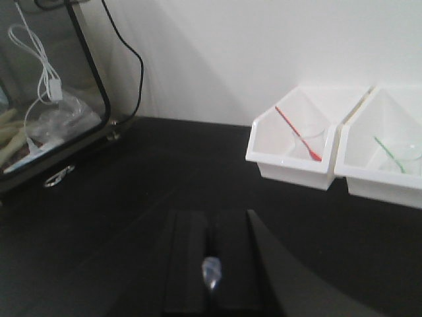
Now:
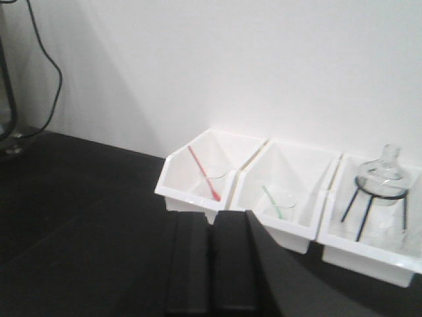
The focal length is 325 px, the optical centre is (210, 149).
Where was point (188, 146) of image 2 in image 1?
[276, 107]
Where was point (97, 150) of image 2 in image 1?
[185, 128]
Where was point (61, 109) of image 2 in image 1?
[148, 94]
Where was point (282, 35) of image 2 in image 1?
out of view
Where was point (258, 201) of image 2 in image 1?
[370, 156]
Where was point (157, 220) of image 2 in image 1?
[253, 189]
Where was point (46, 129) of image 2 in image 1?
[137, 114]
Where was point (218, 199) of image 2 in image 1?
[319, 159]
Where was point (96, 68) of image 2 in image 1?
[172, 45]
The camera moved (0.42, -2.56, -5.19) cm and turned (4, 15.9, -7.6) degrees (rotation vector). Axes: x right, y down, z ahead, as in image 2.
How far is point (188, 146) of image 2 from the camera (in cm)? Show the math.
Match in image 1: (276, 107)
Lens distortion: small
With the camera's turn undone = (276, 107) rotated by (-4, -15.9, 7.6) degrees = (188, 133)
Parallax in y = 133 − 146 = -13 px
Pixels from centre = 133 − 149 = -16 px
Depth = (focal length × move down − pixels from centre × move ahead) / parallax = (325 × (-2.56) − (-16) × (-5.19)) / (-13) = (-832 − 83.04) / (-13) = -915.04 / (-13) = 70.4 cm
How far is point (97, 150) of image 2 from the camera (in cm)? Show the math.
Match in image 1: (185, 128)
Lens distortion: small
With the camera's turn undone = (185, 128) rotated by (-4, -15.9, 7.6) degrees = (92, 141)
Parallax in y = 141 − 150 = -9 px, too small to triangulate
Depth by eye ≈ 93.8 cm
